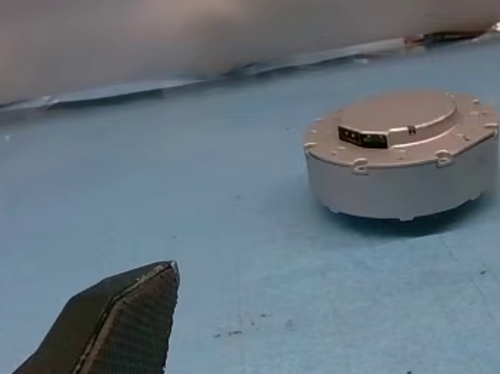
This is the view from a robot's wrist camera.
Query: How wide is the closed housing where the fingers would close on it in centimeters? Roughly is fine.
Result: Approximately 9 cm
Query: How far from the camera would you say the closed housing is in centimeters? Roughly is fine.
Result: Approximately 25 cm
